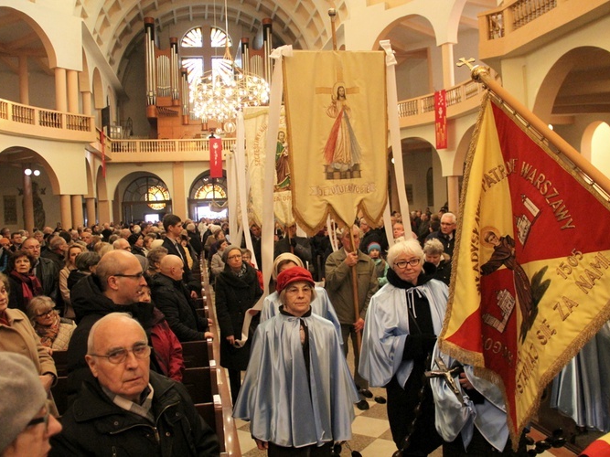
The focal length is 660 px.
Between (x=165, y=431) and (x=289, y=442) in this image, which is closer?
(x=165, y=431)

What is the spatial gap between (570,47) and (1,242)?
9.62m

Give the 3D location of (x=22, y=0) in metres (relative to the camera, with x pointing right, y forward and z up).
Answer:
(-8.07, 18.92, 6.52)

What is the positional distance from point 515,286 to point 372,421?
315 centimetres

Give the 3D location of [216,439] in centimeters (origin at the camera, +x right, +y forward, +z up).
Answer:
(-34, 256, -82)

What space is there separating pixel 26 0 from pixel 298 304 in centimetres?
1849

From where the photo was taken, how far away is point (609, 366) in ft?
13.3

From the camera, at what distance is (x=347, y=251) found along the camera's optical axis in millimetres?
6151

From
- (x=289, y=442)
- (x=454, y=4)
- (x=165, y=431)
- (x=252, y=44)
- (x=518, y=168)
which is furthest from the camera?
(x=252, y=44)

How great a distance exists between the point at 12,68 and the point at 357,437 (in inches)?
915

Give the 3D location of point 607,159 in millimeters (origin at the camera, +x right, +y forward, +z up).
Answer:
(7767, 16779, 1772)

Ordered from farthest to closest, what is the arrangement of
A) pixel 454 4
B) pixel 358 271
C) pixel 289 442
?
pixel 454 4
pixel 358 271
pixel 289 442

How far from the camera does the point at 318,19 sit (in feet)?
88.3

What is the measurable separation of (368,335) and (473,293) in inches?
46.1

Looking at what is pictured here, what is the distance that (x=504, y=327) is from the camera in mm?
2935

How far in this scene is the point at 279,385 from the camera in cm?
386

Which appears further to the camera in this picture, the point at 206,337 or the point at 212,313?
the point at 212,313

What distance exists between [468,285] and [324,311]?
75.4 inches

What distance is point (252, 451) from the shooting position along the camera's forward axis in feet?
16.9

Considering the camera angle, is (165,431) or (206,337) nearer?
(165,431)

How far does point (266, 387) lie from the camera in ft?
12.9

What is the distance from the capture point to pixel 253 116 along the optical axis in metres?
9.15

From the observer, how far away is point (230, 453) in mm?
3586
